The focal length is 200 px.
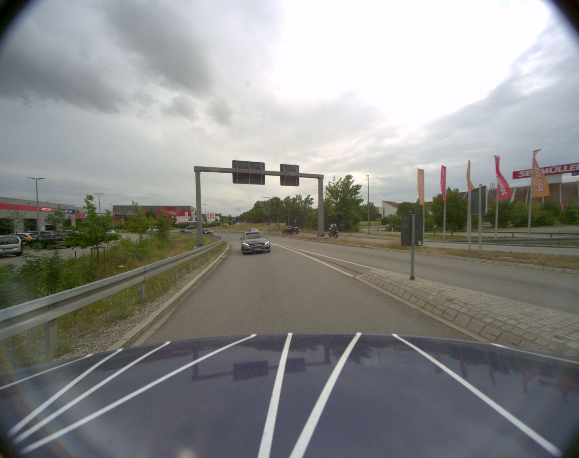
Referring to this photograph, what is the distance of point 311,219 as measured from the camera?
4911 cm

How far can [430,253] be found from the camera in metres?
9.96

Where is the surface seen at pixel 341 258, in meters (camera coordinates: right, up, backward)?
(2.59, -1.37, -10.26)

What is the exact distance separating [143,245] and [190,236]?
87.9 ft

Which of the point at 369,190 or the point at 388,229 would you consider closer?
the point at 369,190

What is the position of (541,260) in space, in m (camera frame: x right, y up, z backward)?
(9.23, -1.07, -7.49)

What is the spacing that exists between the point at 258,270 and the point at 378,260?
537cm

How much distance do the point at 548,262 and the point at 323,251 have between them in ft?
30.0

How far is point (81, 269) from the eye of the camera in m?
13.5

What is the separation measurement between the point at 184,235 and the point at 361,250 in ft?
159

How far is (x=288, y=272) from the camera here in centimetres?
775

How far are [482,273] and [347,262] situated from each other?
439cm

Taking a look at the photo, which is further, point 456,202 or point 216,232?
point 216,232

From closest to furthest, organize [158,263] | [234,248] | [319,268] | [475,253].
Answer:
[319,268] → [475,253] → [234,248] → [158,263]

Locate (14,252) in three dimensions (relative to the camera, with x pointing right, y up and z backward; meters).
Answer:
(-22.88, -1.72, -16.86)

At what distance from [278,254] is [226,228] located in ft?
196

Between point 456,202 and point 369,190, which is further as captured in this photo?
point 456,202

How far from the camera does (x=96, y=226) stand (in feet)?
51.2

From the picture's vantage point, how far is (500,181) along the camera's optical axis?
61.5 feet

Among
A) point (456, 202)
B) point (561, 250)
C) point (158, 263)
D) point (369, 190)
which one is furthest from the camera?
point (456, 202)

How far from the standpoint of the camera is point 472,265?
7420 mm

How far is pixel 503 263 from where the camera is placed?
284 inches

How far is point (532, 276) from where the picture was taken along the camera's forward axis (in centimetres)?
580
